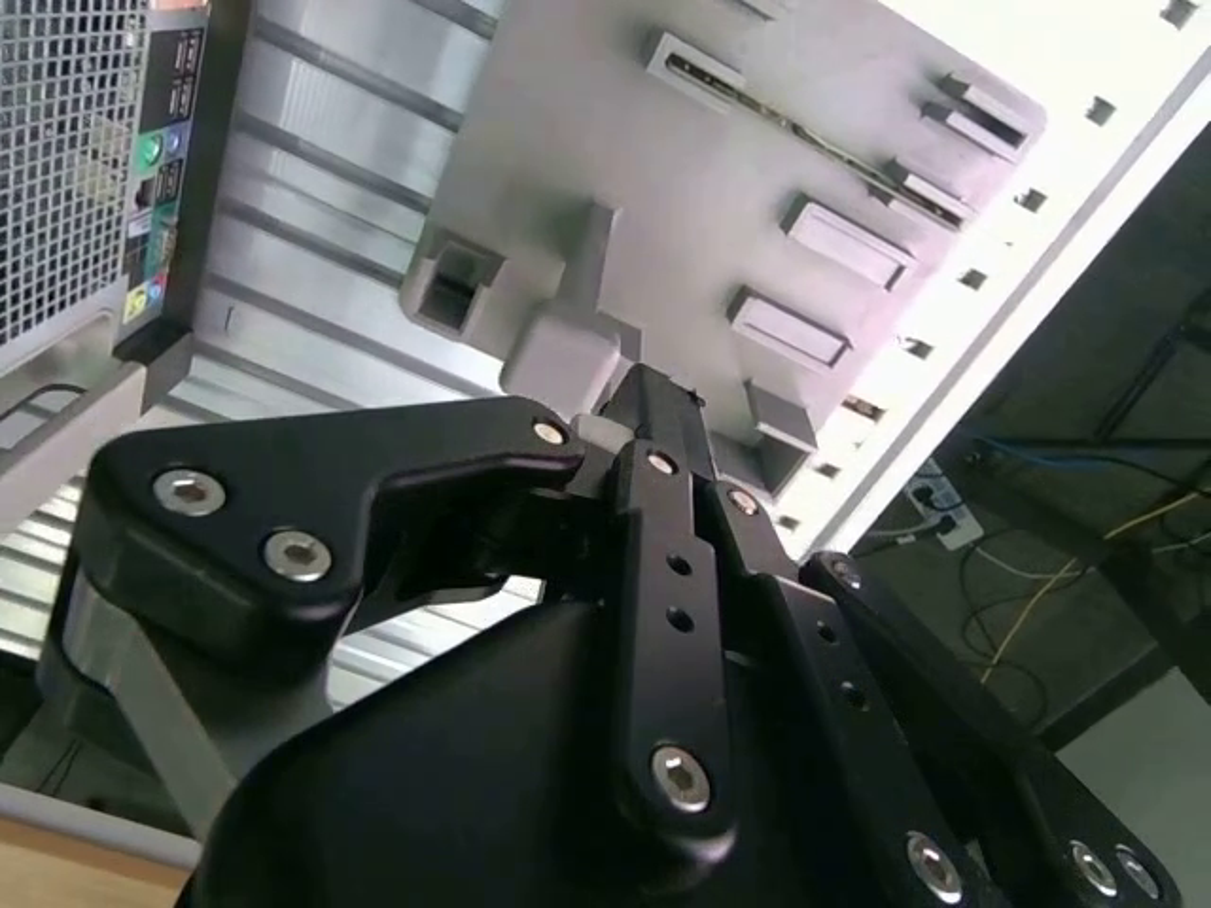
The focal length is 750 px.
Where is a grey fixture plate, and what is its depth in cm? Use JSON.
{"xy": [570, 123], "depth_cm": 31.2}
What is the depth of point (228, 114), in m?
0.305
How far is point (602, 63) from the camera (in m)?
0.300
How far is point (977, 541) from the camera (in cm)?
142.9
